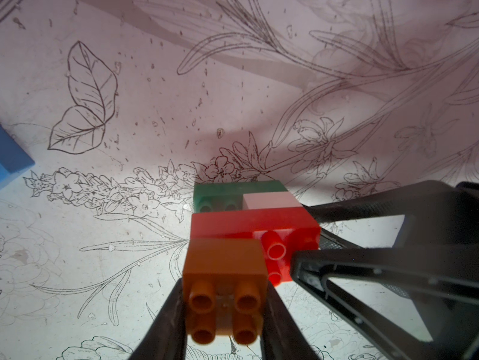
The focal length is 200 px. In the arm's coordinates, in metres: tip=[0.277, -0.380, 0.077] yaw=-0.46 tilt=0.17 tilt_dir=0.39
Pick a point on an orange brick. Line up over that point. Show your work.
Orange brick: at (224, 262)
Spot straight below the gripper: (225, 291)
Offset right in the image ≈ -0.001 m
Offset up in the image ≈ 0.025 m
Image right, in the arm's axes = (cos(yaw), sin(yaw)) = (cos(-0.46), sin(-0.46)) = (0.896, -0.444)
Image up, in the arm's axes = (-sin(yaw), cos(yaw)) = (0.444, 0.896)
Move = offset right · image right + offset up · image up = -0.001 · (0.896, -0.444) + 0.025 · (0.444, 0.896) = (0.010, 0.023) m
New position = tip + move = (0.277, -0.380) + (0.010, 0.023) = (0.287, -0.357) m
Distance to move = √(0.010² + 0.023²) = 0.025 m
Lined up already (within 0.02 m)? 0.025 ≥ 0.02, so no
